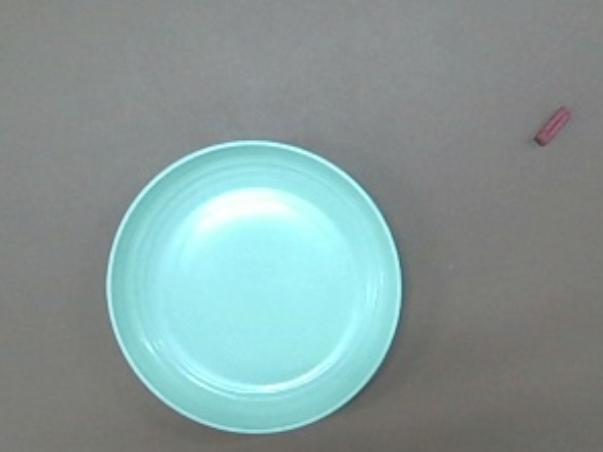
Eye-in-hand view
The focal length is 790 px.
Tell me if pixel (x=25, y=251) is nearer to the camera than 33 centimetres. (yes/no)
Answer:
No
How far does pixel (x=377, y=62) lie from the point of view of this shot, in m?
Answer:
Estimated at 0.547 metres.
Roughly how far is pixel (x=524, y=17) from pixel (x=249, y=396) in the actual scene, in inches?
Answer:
12.6 inches or so.
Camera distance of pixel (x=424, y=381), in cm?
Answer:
It's 55.3 centimetres away.
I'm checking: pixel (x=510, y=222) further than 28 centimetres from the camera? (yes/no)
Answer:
Yes
